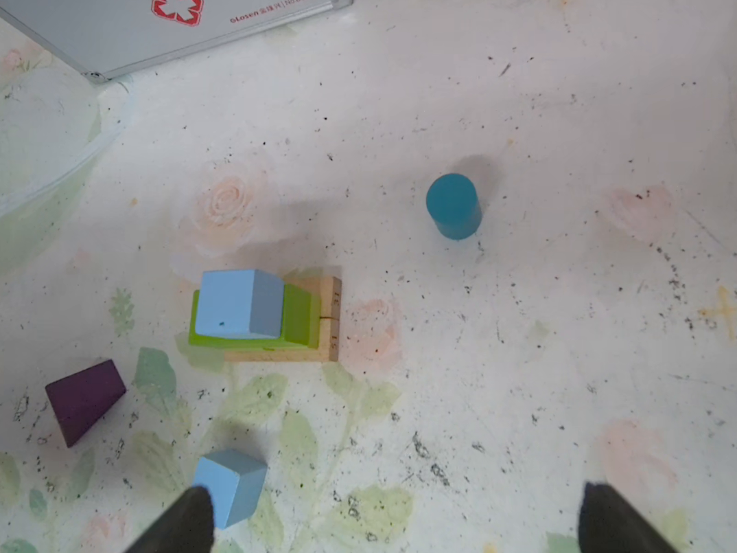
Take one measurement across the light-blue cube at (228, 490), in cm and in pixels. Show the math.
Physical span ≈ 3.9 cm
Edge pixels: (193, 478), (258, 500)
Apparent span = √((258 - 193)² + (500 - 478)²) = 69 px
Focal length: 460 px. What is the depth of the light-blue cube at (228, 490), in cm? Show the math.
Distance = focal length · physical span / apparent span = 460 · 3.9 / 69 = 26.0 cm
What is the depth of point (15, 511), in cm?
33.3
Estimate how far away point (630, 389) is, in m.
0.247
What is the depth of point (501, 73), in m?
0.314
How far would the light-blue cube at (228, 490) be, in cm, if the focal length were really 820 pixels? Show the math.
Distance = focal length · physical span / apparent span = 820 · 3.9 / 69 = 46.3 cm
